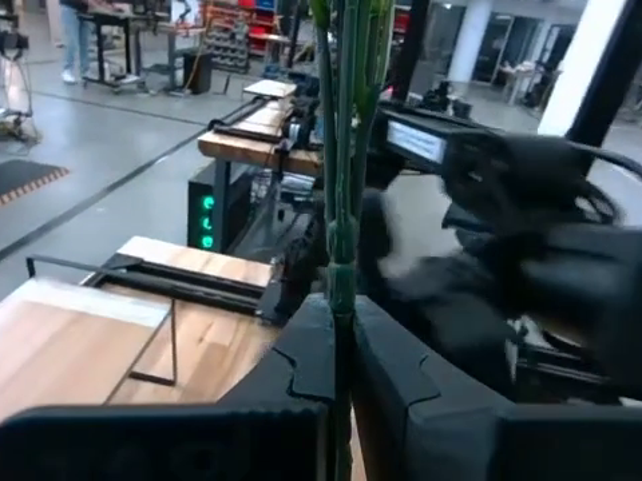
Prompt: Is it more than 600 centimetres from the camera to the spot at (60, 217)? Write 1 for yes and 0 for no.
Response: 0

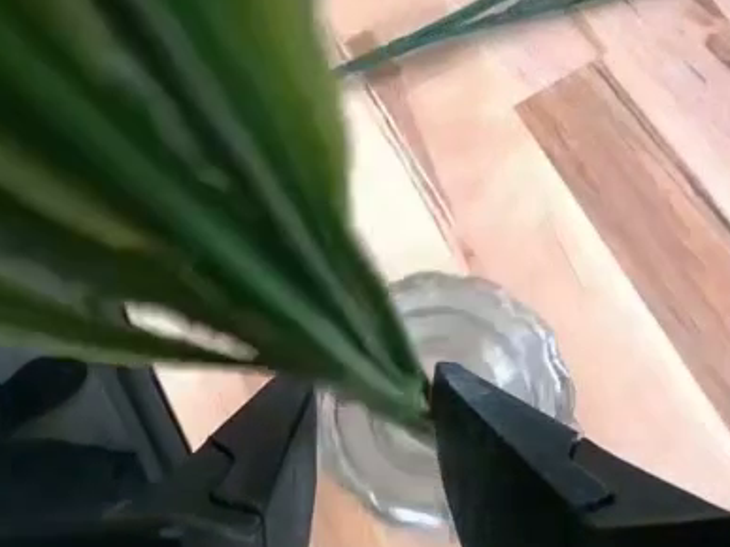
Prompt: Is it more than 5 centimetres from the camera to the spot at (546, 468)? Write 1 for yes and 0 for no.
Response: 1

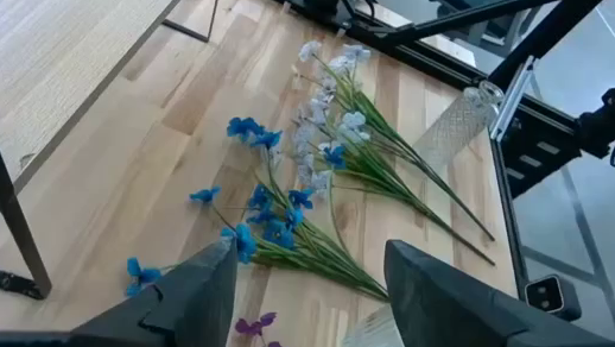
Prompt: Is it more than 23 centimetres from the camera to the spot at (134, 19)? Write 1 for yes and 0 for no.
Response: 1

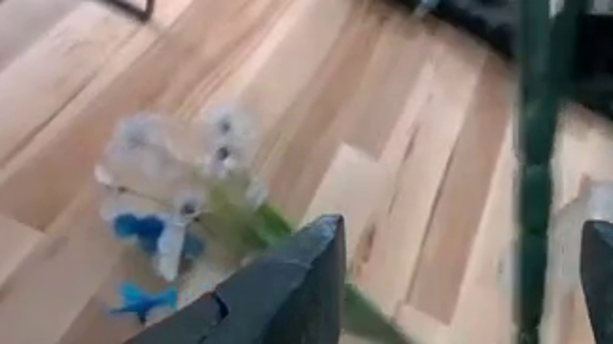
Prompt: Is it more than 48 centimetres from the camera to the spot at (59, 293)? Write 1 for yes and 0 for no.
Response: 0

